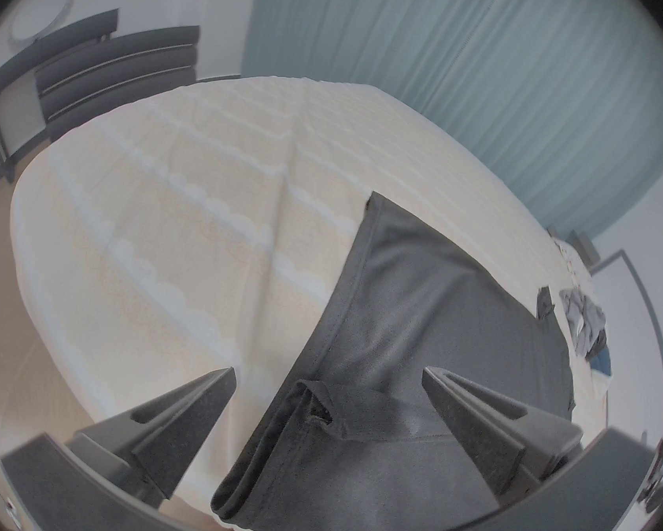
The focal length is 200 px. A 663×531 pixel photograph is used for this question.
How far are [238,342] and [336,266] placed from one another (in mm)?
95

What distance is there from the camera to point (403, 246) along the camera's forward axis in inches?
8.12

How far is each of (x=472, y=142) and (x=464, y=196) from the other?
3.738 ft

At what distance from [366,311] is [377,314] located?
0.033 ft

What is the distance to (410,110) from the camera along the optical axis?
87.1 cm

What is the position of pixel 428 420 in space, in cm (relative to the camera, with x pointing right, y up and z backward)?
(7.3, -11.4, -12.0)

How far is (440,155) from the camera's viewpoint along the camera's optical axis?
0.522 metres

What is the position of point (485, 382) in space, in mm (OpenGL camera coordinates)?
(158, -118, -160)

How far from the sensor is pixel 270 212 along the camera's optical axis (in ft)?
0.558

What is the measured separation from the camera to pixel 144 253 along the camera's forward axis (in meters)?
0.113

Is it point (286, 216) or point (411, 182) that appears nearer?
point (286, 216)

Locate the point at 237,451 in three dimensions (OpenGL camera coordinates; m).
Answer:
(-0.052, -0.102, -0.080)

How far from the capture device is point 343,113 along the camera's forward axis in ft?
1.332

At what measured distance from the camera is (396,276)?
0.183 m

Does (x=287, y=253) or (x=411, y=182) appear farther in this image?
(x=411, y=182)

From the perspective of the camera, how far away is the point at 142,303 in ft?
0.324

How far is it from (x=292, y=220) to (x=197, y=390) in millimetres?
146

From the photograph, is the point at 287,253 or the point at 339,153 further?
the point at 339,153

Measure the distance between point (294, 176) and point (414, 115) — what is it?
3.188 feet

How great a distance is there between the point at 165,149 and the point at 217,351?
0.221 m

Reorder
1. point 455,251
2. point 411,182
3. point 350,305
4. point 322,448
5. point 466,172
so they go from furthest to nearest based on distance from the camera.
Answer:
point 466,172
point 411,182
point 455,251
point 350,305
point 322,448

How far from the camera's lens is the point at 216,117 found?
0.753ft

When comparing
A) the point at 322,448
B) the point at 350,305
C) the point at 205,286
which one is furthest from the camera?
the point at 350,305
